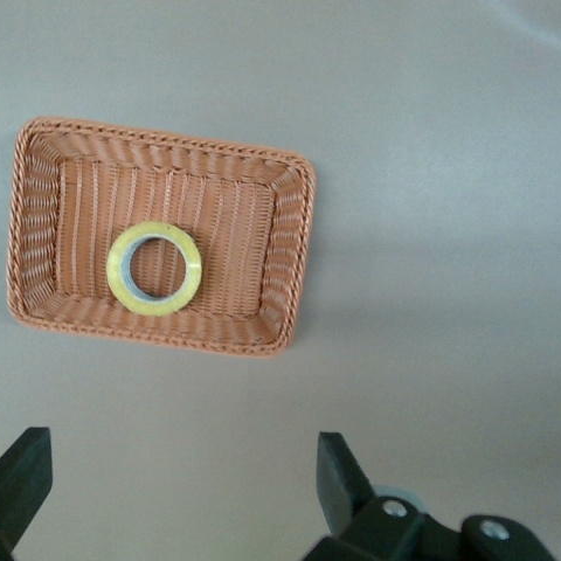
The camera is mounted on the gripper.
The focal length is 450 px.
- horizontal and vertical fingertip correction for the tape at column 153, row 267: 3 in to the left, then 2 in up
- the tape at column 153, row 267 along-axis distance ahead of gripper: 17 in
